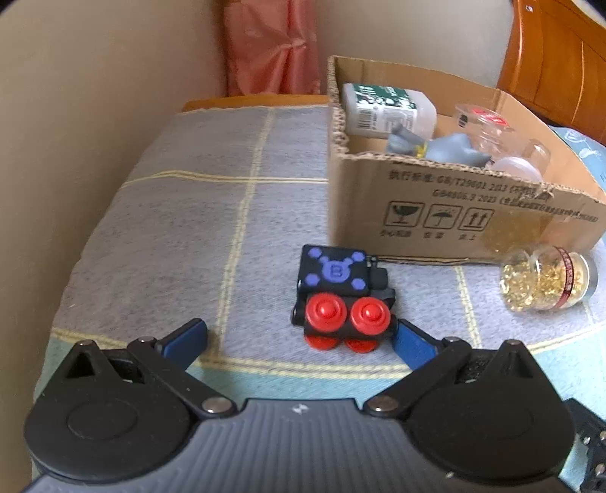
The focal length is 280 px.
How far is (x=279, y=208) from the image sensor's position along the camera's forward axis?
20.8 centimetres

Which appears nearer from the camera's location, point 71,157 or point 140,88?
point 71,157

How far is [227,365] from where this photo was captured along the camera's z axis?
13.8 centimetres

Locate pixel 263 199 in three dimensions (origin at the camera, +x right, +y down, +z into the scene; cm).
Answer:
(-2.8, -4.2, 21.3)

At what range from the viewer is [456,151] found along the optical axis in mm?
160

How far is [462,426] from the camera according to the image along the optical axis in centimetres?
4.6

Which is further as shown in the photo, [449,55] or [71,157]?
[449,55]

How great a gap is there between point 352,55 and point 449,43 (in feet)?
1.216

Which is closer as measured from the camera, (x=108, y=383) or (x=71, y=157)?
(x=108, y=383)

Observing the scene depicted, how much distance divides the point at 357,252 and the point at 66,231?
28.7cm

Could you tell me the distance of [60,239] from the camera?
0.698ft

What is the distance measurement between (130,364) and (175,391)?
0.031 metres

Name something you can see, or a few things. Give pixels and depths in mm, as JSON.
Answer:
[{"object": "small black toy vehicle", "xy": [343, 300], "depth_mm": 132}, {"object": "curtain", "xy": [271, 46], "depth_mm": 544}, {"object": "cardboard box", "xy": [455, 212], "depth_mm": 140}, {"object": "white bottle", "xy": [386, 108], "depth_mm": 212}]

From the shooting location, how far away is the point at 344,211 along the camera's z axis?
145mm

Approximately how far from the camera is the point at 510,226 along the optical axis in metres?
0.143

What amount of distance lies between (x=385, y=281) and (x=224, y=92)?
0.736 meters

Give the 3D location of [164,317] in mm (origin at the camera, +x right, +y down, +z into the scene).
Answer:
(-81, 37, 151)

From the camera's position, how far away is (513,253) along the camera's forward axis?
0.157 metres
